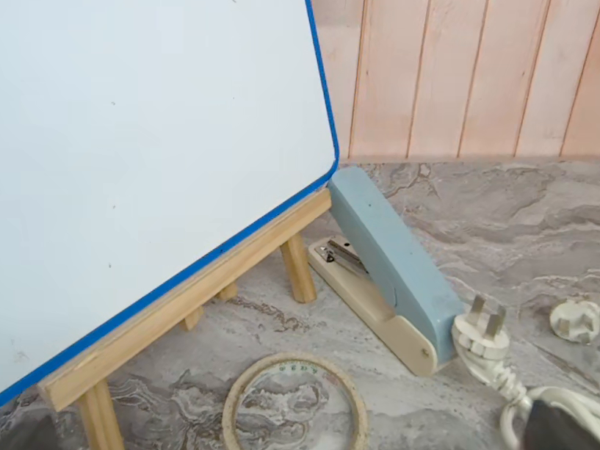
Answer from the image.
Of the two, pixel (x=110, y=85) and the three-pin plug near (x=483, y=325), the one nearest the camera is pixel (x=110, y=85).
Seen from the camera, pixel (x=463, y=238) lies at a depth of 0.488 m.
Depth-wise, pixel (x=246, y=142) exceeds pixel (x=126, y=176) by 0.058 m.
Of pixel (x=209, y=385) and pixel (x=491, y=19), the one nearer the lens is pixel (x=209, y=385).
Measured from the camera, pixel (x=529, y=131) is 0.632 m away.
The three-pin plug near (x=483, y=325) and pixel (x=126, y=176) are 0.243 m apart.
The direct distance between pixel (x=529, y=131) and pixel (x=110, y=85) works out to 0.547 m.
